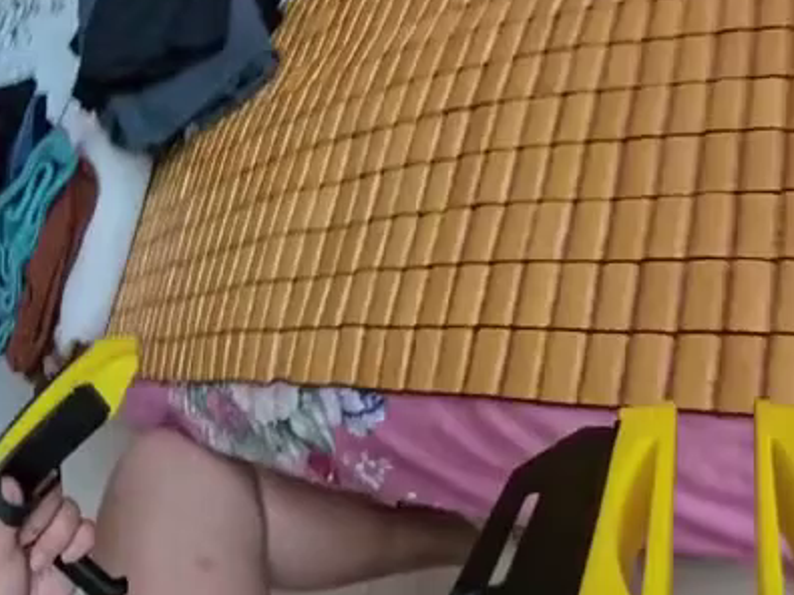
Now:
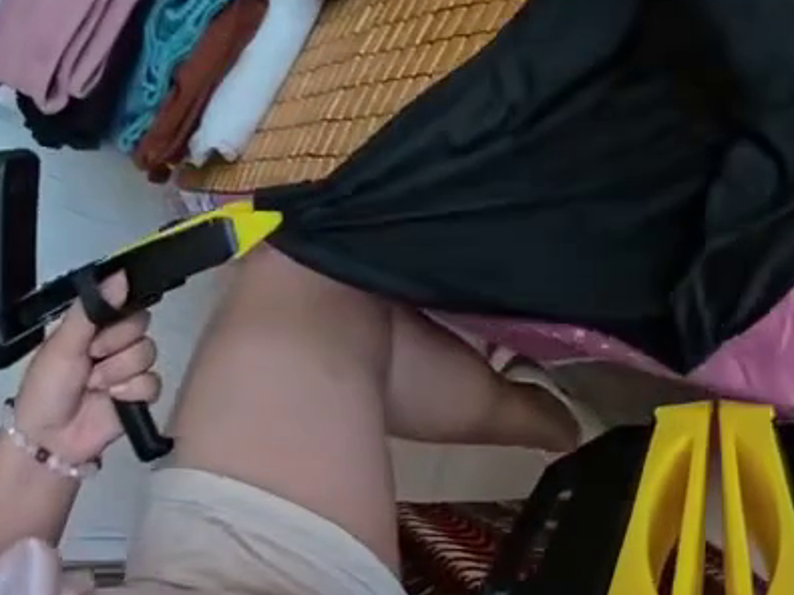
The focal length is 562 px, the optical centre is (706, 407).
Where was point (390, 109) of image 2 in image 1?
[215, 284]
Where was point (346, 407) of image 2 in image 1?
[228, 591]
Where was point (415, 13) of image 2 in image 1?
[225, 175]
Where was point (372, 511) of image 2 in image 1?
out of view
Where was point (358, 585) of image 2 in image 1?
out of view
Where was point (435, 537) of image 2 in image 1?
out of view
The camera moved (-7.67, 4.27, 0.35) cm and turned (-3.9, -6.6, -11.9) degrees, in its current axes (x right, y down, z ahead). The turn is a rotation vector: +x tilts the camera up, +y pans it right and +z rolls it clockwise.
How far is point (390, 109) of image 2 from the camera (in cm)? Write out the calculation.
Match in image 1: (215, 284)
Lens distortion: too large to triangulate
Estimated depth ≈ 40.8 cm
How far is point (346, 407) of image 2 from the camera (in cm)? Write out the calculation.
Match in image 1: (228, 591)
Lens distortion: too large to triangulate
Estimated depth ≈ 36.9 cm
